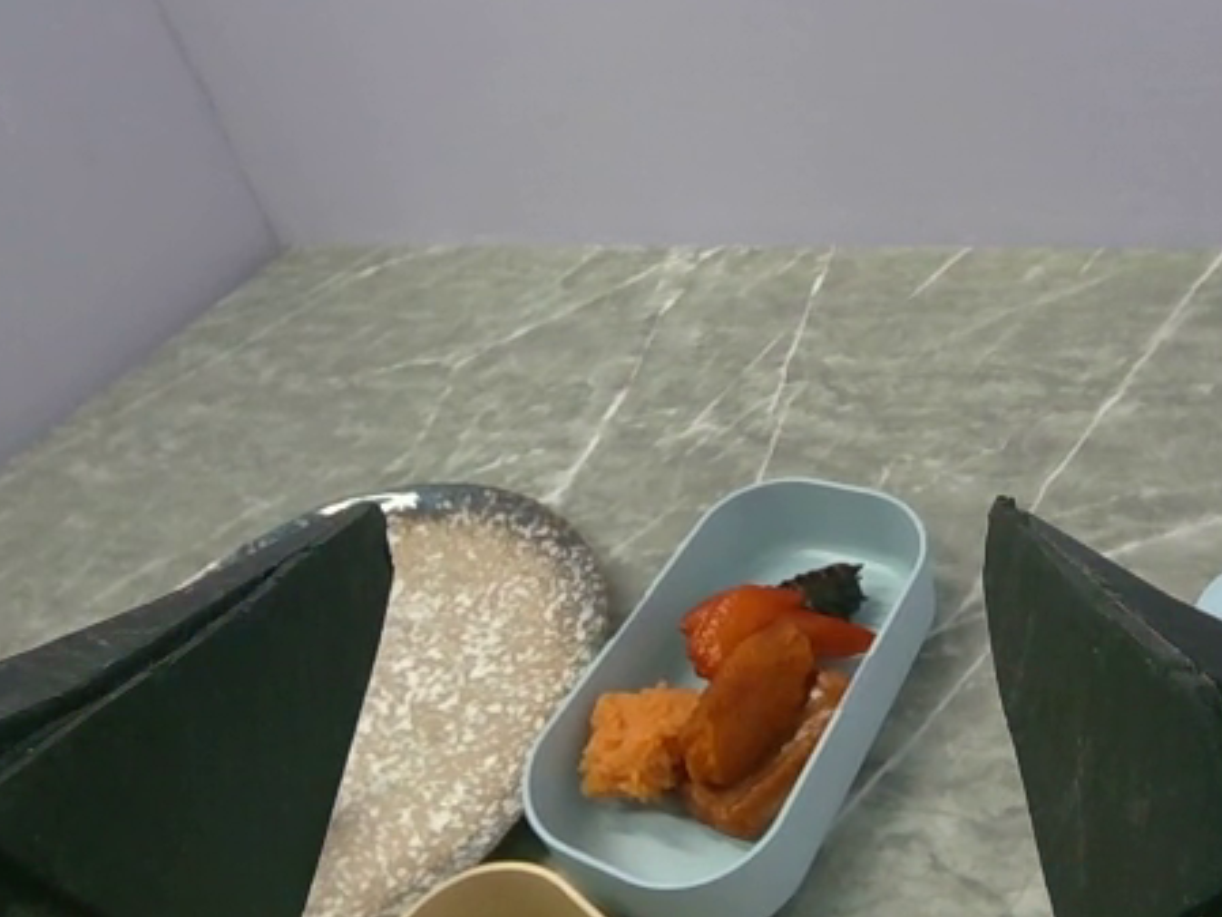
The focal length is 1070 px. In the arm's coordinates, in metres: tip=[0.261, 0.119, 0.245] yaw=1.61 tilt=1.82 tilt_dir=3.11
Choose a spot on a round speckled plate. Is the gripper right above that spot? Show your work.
Round speckled plate: pixel (493, 624)
Going straight down, the gripper lands: below the picture
Error right in the picture ≈ -0.168 m
Error up in the picture ≈ 0.231 m
Picture right, in the arm's axes = (cos(yaw), sin(yaw)) = (cos(1.61), sin(1.61)) = (-0.039, 0.999)
Picture up, in the arm's axes = (-sin(yaw), cos(yaw)) = (-0.999, -0.039)
Move = error right × picture right + error up × picture up = -0.168 × (-0.039, 0.999) + 0.231 × (-0.999, -0.039) = (-0.224, -0.177) m
Goal = tip + move = (0.261, 0.119) + (-0.224, -0.177) = (0.037, -0.058) m
Length of the move = √((-0.224)² + (-0.177)²) = 0.285 m
Lined up (within 0.02 m)? 0.285 ≥ 0.02, so no
